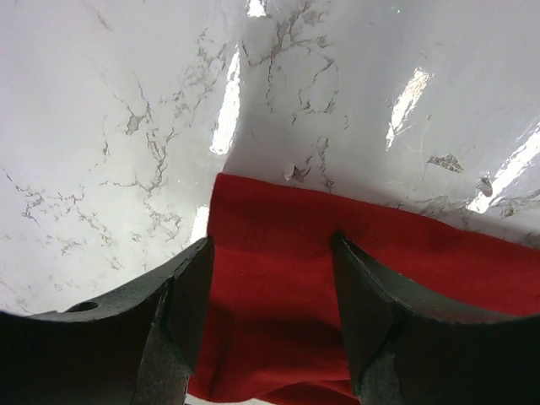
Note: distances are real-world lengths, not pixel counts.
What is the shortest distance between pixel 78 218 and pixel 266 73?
134 mm

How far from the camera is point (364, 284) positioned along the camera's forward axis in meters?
0.094

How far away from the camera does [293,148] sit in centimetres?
13.9

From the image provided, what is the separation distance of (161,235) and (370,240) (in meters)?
0.110

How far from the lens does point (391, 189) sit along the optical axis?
14.3cm

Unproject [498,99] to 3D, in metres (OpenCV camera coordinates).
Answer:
(0.079, -0.037, 0.116)

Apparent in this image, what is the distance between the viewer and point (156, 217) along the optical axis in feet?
0.566

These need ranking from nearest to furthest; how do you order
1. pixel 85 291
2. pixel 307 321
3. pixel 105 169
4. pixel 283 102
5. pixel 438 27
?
pixel 438 27 < pixel 283 102 < pixel 105 169 < pixel 307 321 < pixel 85 291

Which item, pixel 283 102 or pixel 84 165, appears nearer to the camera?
pixel 283 102

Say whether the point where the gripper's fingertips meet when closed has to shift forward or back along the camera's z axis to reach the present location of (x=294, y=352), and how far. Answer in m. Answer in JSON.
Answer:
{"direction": "forward", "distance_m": 0.025}

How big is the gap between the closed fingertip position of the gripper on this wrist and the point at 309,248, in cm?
1.8

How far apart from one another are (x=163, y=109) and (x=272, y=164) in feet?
0.167

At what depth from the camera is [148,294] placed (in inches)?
3.24

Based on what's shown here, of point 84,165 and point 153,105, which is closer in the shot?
point 153,105

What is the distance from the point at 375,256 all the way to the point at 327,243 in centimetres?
2.3

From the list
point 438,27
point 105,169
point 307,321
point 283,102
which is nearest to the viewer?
point 438,27

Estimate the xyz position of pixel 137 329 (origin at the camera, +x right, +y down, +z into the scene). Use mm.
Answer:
(-28, 26, 67)

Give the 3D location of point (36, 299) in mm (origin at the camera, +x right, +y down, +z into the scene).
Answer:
(-174, 70, 239)

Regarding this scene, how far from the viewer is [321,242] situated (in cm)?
15.0

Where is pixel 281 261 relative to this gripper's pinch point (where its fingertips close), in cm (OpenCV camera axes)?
(0.5, 1.0, 1.2)

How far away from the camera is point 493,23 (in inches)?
4.06

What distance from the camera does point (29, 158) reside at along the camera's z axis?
16.1 centimetres

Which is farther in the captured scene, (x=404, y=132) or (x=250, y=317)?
(x=250, y=317)

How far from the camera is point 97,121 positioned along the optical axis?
14.4 centimetres

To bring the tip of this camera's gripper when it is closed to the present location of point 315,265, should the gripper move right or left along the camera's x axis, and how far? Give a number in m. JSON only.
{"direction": "right", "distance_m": 0.021}

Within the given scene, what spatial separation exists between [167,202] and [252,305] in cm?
7.4

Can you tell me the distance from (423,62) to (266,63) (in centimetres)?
5.5
